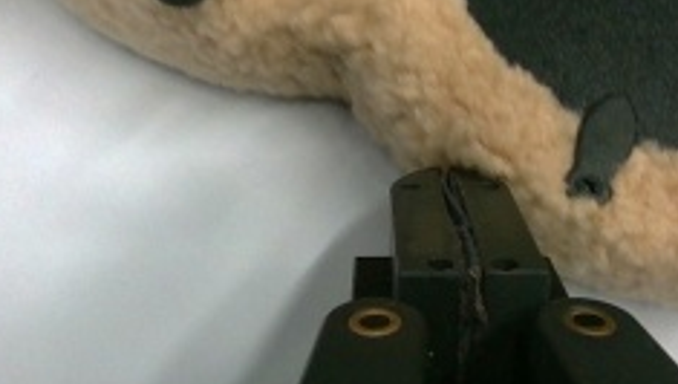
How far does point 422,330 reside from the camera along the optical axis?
0.069m

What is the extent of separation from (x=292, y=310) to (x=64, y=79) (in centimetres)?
6.8

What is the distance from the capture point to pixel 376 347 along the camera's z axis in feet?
0.221

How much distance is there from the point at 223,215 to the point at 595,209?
0.066 m

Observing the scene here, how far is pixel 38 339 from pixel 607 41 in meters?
0.109

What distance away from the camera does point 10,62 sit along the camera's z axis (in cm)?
13.5

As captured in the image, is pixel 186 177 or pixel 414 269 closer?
pixel 414 269

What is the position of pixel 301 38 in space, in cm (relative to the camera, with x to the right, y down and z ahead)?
(-0.6, -2.3, 9.7)

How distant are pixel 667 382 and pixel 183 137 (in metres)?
0.096

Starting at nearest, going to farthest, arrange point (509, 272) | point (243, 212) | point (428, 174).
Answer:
point (509, 272) < point (428, 174) < point (243, 212)

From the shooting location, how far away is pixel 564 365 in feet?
0.209

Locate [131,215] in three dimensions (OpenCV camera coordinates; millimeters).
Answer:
(-38, 4, 120)

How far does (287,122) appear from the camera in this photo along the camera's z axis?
0.127m

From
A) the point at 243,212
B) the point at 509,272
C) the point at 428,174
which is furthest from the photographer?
the point at 243,212

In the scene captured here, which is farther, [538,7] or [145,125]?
[145,125]

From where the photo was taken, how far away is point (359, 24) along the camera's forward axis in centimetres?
9.3

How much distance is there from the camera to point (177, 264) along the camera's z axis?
0.379 feet

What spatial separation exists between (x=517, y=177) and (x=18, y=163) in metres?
0.094

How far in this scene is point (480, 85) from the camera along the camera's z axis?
0.093m

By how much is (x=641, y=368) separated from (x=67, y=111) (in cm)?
11.4

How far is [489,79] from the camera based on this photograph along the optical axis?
94mm

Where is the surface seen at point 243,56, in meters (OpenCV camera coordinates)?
(-0.015, -0.022, 0.102)

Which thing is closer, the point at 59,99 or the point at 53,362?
the point at 53,362
